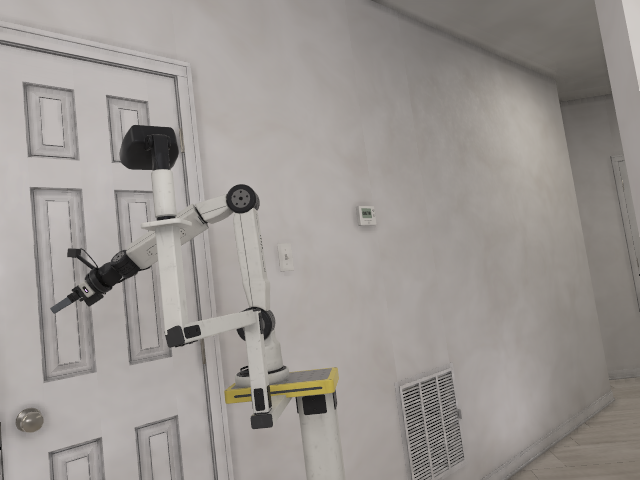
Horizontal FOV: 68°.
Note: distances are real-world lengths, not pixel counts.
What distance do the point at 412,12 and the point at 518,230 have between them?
159.9cm

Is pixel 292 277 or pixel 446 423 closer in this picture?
pixel 292 277

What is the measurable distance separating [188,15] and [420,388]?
1967 millimetres

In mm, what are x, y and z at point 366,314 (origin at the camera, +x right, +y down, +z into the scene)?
(217, 347, 2194)

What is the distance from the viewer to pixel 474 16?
9.475 feet

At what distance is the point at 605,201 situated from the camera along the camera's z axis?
15.073 ft

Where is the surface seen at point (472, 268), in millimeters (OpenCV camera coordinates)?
(915, 171, 2823)

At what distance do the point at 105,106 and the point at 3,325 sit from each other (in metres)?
0.748

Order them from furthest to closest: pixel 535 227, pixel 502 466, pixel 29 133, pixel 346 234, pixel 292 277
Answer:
1. pixel 535 227
2. pixel 502 466
3. pixel 346 234
4. pixel 292 277
5. pixel 29 133

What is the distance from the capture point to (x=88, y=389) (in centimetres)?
140.6

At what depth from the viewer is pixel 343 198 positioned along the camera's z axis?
221.3cm

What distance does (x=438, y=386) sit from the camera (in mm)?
2431

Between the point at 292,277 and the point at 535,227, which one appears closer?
the point at 292,277

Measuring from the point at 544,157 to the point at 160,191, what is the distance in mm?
3656

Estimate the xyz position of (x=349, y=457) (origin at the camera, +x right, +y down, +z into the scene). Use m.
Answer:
(0.125, 0.925, 2.001)

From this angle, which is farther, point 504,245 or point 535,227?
point 535,227

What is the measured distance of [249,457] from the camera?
170.5 cm

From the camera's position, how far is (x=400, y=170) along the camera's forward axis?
252.2cm

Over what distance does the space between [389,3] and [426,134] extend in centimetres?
75.4

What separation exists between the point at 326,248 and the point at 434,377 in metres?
0.935

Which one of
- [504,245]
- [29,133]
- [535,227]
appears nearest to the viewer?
[29,133]

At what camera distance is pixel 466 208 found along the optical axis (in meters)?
2.881

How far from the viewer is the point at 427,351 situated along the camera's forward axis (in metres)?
2.437
